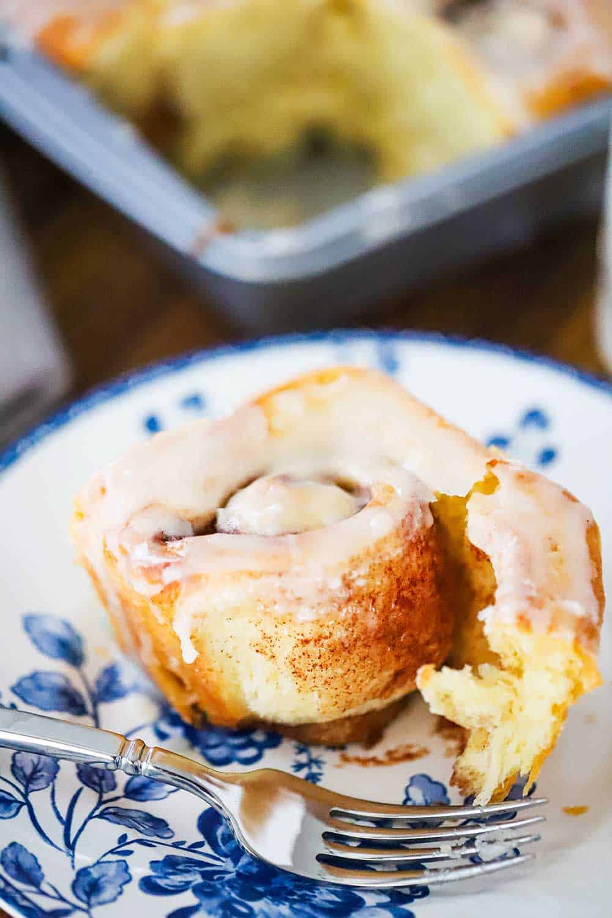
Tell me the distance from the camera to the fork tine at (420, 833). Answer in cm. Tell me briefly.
About 30.2 centimetres from the camera.
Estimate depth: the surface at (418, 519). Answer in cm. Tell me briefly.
Around 31.7 centimetres.
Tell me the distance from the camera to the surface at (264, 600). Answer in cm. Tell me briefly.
Looks like 30.9 centimetres.
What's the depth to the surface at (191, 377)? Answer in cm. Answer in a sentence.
It's roughly 40.0 centimetres from the lens.
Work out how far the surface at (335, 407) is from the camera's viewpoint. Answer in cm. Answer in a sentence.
The surface at (335, 407) sits about 34.1 centimetres away.
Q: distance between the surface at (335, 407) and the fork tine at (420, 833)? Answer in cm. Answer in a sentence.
I'd say 9.8 centimetres.
